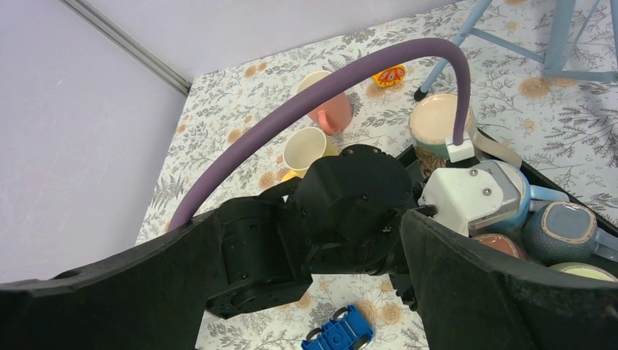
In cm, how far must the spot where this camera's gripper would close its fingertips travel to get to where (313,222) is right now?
6.4

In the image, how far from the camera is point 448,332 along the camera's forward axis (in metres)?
0.10

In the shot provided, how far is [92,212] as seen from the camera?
0.76 m

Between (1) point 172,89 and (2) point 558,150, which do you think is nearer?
(2) point 558,150

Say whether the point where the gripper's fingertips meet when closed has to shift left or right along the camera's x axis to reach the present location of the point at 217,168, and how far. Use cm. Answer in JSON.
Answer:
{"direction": "left", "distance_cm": 3.5}

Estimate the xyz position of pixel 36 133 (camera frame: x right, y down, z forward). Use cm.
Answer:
(-59.0, -9.6, 66.9)

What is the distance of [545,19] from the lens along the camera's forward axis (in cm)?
51.6

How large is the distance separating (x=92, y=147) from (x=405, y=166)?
0.74m

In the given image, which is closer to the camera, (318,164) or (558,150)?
(318,164)

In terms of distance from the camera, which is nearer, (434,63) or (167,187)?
(434,63)

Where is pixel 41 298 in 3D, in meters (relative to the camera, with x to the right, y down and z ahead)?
(-0.045, 0.020, 0.051)

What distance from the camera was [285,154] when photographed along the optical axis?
534 mm

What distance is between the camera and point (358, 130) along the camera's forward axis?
606 mm

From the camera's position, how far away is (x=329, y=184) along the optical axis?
0.20m

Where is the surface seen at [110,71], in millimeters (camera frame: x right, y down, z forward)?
(-523, -277, 810)

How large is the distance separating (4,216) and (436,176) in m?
0.80

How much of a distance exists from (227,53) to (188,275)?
0.86 metres

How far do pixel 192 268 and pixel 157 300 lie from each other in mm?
25

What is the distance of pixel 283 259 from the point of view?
0.742 ft

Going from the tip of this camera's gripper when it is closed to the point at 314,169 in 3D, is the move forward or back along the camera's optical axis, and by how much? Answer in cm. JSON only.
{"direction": "forward", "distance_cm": 5.9}

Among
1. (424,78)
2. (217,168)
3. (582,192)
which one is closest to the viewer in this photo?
(217,168)

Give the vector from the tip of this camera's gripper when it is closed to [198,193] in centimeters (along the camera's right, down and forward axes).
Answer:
(-4.3, -1.2, -2.7)

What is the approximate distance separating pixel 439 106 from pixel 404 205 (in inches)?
9.24

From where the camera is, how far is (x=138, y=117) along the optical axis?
87.4 centimetres

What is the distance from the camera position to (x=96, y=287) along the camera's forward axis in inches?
2.54

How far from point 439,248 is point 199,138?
32.35 inches

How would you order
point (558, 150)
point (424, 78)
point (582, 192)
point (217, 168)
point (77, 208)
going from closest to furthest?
point (217, 168) → point (582, 192) → point (558, 150) → point (424, 78) → point (77, 208)
